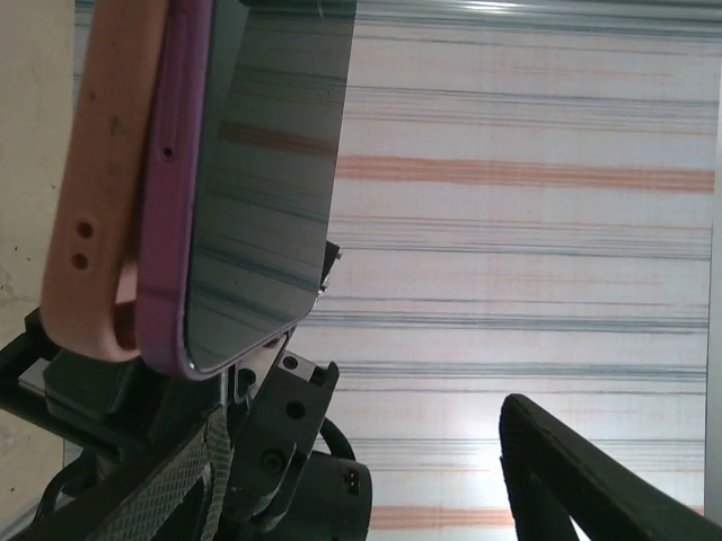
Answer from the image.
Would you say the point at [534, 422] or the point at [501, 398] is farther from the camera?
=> the point at [501, 398]
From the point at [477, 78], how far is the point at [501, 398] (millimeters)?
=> 485 millimetres
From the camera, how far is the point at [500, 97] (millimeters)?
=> 659 millimetres
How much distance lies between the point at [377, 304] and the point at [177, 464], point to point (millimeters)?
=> 583 millimetres
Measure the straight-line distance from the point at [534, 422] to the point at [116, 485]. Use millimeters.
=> 73 millimetres
